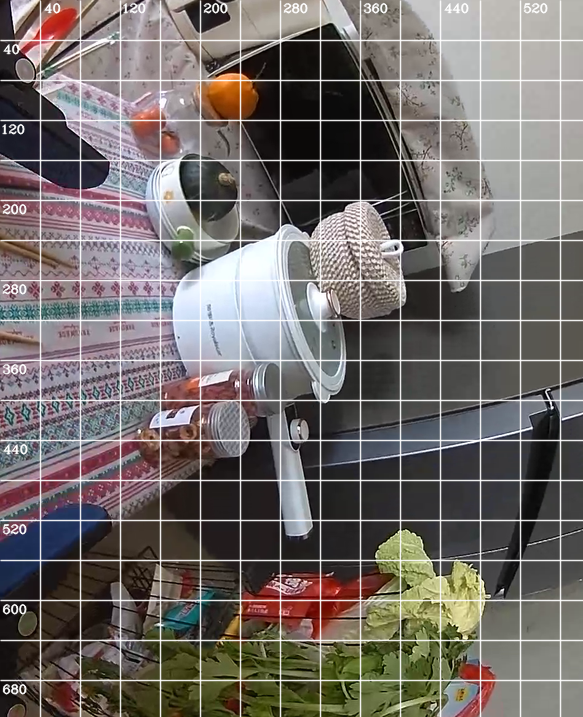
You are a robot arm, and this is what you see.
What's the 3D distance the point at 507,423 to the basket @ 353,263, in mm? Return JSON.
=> {"estimate_mm": 336}
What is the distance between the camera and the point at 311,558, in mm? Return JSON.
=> {"estimate_mm": 832}
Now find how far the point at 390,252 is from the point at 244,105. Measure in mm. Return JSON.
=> {"estimate_mm": 311}
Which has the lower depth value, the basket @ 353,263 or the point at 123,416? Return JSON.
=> {"estimate": "point at 123,416"}
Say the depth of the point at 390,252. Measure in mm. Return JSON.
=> {"estimate_mm": 543}
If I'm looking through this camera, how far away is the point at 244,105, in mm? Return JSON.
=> {"estimate_mm": 474}
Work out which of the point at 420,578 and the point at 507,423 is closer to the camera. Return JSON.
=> {"estimate": "point at 420,578"}
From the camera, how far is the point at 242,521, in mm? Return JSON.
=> {"estimate_mm": 771}
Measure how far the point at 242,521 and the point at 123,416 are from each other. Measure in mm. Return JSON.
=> {"estimate_mm": 491}
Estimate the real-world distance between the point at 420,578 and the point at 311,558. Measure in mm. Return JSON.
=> {"estimate_mm": 636}
